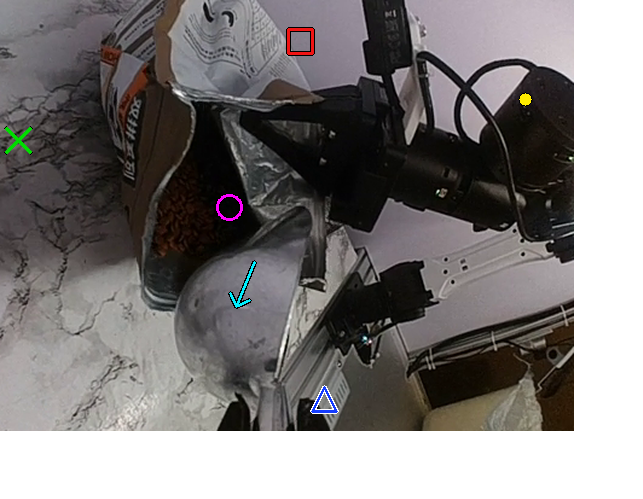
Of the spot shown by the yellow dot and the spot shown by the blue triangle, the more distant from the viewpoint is the spot shown by the blue triangle.
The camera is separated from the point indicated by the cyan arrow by 11 cm.
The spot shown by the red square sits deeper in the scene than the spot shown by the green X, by 55 cm.
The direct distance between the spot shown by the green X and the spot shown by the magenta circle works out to 17 cm.
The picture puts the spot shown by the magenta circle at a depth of 31 cm.
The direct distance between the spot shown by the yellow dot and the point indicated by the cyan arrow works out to 19 cm.
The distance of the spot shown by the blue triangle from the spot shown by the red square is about 68 cm.
